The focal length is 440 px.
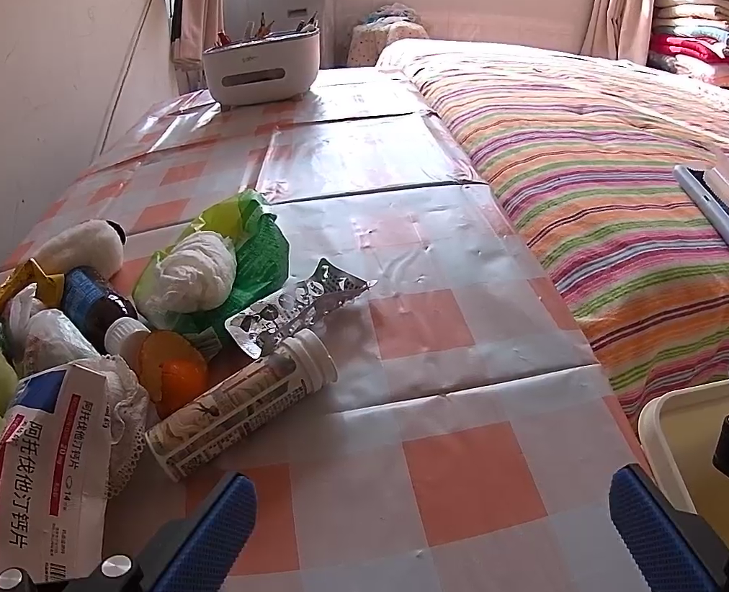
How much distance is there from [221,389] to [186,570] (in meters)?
0.136

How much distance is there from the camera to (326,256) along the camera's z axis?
13.29 inches

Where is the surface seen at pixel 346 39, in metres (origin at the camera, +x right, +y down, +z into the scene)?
(-0.152, -1.473, 2.246)

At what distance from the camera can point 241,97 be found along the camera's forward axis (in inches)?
27.75

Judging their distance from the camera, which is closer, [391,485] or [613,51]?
[391,485]

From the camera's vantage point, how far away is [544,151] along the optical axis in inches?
19.06

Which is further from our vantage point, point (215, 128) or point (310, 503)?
point (215, 128)

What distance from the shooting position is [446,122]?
0.670 metres

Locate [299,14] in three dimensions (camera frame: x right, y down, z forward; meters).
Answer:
(-0.344, -1.288, 1.722)

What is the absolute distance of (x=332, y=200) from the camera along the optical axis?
408 mm

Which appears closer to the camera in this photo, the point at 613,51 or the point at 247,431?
the point at 247,431

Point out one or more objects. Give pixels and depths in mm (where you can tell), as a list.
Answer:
- red-and-white medicine box (40, 476)
- checked tablecloth (469, 476): 189 mm
- orange peel (173, 369): 212 mm
- crumpled tissue (195, 271): 231 mm
- foil blister pack (296, 307): 270 mm
- dark medicine bottle (98, 307): 255 mm

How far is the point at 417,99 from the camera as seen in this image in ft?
2.203

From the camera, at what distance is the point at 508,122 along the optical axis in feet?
1.897

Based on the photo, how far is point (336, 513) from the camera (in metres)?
0.181

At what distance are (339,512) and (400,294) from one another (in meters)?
0.154

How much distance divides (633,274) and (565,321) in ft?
0.316
